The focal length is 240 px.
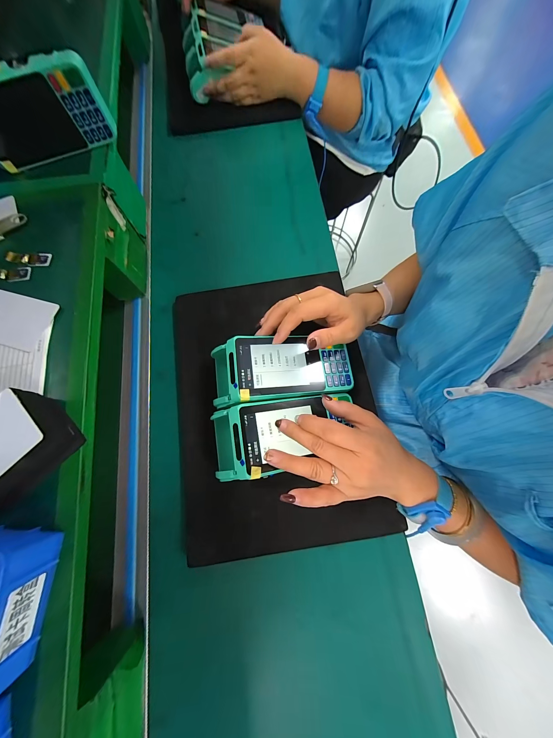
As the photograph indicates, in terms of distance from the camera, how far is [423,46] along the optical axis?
401 mm

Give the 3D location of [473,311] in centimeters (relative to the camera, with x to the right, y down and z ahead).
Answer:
(19.1, -5.6, 23.5)

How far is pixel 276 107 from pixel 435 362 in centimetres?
56.9

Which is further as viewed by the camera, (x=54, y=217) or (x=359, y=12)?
(x=359, y=12)

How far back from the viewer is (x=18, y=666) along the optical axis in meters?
0.16

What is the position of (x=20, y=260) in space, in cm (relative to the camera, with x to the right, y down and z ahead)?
(-28.3, -12.0, 26.8)

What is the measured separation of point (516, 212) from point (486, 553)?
34.4 cm

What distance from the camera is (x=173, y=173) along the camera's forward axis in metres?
0.44

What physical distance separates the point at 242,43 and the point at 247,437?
2.093 feet

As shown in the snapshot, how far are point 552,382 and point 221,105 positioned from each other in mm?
672

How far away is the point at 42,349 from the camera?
237 millimetres

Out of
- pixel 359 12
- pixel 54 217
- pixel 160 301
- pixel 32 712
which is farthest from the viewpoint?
pixel 359 12

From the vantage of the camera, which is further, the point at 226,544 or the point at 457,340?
the point at 226,544

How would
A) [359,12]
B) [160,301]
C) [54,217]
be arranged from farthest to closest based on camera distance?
[359,12]
[160,301]
[54,217]

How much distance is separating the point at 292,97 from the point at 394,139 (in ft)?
0.88

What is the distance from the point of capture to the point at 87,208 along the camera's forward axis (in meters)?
0.28

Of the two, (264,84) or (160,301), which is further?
(264,84)

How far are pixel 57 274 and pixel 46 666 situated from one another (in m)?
0.35

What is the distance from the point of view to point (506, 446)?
20.7 centimetres

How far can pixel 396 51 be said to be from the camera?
0.41m

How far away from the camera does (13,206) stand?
0.30 m

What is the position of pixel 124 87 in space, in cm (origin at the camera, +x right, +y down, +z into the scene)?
(-34.7, -64.2, 55.3)

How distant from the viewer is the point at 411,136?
616 mm
